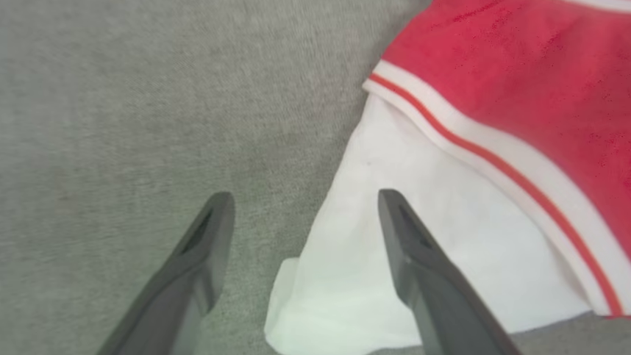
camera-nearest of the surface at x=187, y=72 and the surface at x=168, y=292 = surface at x=168, y=292
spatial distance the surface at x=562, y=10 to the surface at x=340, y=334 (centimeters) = 21.2
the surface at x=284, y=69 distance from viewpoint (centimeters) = 20.1
